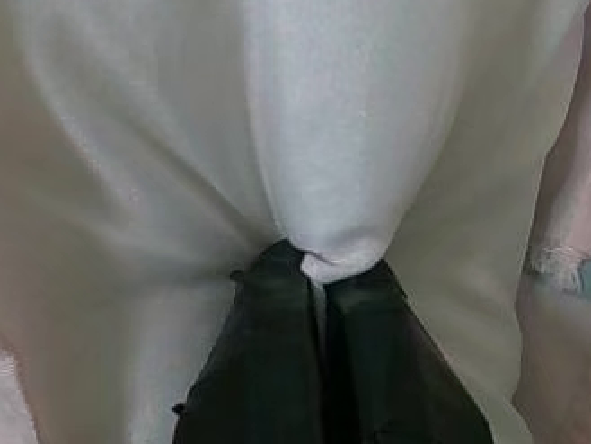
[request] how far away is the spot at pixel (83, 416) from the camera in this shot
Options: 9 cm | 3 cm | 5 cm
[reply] 9 cm
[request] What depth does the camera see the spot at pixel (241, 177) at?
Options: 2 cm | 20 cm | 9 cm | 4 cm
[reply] 9 cm
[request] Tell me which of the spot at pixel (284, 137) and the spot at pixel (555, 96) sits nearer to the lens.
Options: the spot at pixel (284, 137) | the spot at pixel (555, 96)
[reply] the spot at pixel (284, 137)
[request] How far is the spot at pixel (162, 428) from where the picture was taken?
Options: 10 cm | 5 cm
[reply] 10 cm
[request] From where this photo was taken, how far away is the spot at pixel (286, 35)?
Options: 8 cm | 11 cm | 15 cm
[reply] 8 cm
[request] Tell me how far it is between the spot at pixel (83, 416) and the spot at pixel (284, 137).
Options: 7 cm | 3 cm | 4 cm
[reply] 4 cm
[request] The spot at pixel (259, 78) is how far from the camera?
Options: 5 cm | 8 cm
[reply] 8 cm
